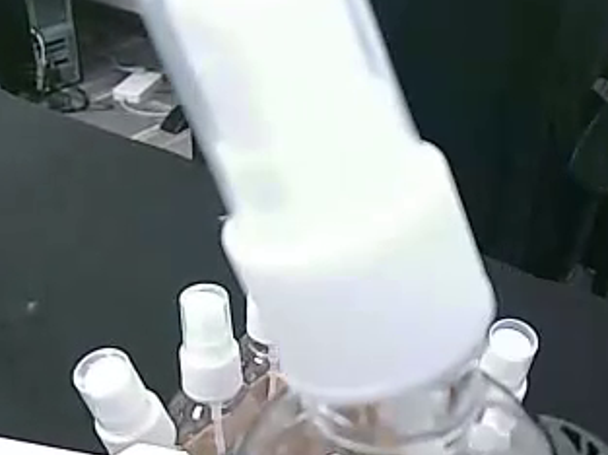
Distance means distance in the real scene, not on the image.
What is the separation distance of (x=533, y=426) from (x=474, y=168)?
2.704ft

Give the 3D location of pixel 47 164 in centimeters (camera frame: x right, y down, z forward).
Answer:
(-18.4, -4.4, 67.0)

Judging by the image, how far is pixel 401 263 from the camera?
9.3 cm

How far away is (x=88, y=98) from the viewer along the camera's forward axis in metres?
2.343

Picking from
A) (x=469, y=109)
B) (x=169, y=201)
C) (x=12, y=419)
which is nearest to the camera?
(x=12, y=419)

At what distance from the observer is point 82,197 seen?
2.075 feet

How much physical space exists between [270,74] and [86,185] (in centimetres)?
57.4

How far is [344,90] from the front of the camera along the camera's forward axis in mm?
92

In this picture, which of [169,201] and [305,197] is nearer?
[305,197]

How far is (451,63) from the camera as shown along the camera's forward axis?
0.846 meters

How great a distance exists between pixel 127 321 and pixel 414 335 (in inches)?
17.42

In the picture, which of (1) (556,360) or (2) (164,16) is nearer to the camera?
(2) (164,16)

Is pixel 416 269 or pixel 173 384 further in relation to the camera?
pixel 173 384

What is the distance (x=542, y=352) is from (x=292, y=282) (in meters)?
0.423

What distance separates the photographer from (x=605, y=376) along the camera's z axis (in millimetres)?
471

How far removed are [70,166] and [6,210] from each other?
0.218 ft

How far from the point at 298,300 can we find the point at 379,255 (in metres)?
0.010

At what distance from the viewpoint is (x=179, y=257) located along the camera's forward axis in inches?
22.56

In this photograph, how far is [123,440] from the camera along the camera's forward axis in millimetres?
292

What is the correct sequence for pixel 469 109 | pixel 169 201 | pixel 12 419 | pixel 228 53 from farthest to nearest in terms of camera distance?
pixel 469 109
pixel 169 201
pixel 12 419
pixel 228 53

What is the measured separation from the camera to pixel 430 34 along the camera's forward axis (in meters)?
0.830

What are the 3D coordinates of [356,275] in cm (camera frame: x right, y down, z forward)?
(0.5, 0.5, 9.3)

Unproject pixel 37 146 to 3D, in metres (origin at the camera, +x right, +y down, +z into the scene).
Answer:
(-0.195, -0.058, 0.690)
